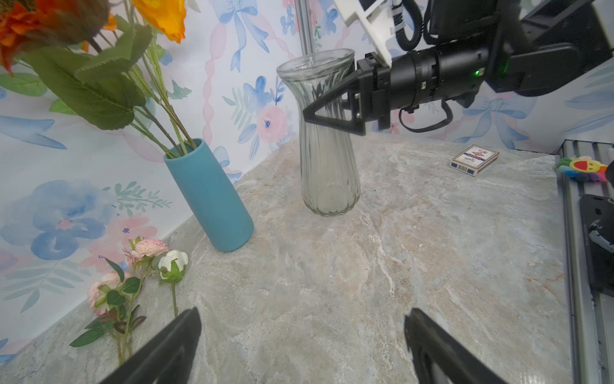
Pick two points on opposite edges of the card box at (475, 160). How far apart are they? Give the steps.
Physical size ≈ 6.6 cm
Endpoints: (465, 149), (482, 169)
Apparent size = √((482 - 465)² + (169 - 149)²) = 26 px
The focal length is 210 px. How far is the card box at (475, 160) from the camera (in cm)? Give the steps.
Depth = focal length × physical size / apparent size = 210 × 6.6 / 26 = 53.3 cm
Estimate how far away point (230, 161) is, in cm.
67.4
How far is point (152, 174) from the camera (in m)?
0.520
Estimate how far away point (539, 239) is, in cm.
35.9
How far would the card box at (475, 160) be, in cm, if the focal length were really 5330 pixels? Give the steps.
Depth = focal length × physical size / apparent size = 5330 × 6.6 / 26 = 1353.0 cm
